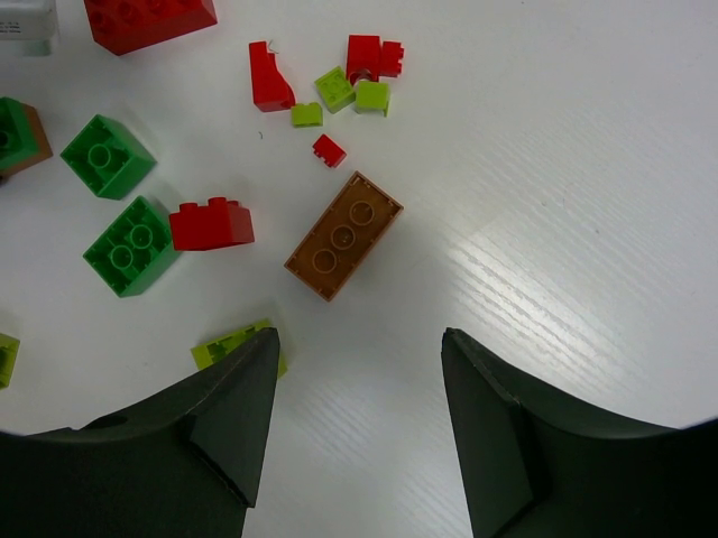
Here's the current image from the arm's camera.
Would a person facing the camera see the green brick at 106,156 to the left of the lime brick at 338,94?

No

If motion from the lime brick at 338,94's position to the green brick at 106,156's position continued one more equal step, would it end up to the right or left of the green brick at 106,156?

Left

